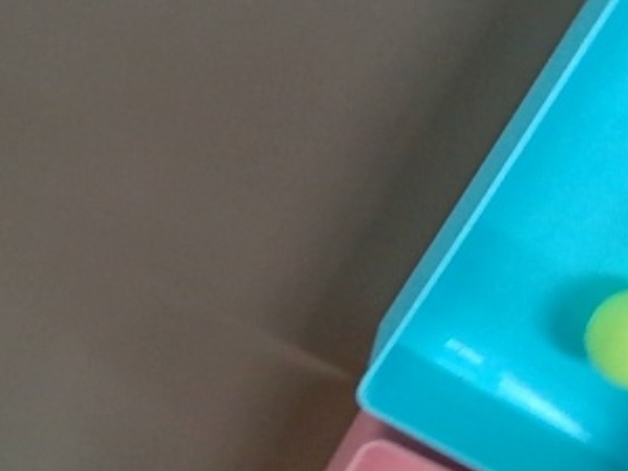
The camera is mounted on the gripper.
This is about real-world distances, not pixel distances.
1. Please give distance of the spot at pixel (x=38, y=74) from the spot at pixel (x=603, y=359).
~43.2cm
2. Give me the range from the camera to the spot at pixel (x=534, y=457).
~56.0cm
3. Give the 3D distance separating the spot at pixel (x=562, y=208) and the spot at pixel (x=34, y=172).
~37.4cm
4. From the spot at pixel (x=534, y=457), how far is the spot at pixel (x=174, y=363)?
~26.8cm
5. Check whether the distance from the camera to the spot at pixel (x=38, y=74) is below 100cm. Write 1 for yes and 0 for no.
1
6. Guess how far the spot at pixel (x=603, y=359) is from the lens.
~55.2cm
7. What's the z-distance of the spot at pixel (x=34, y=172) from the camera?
~58.2cm
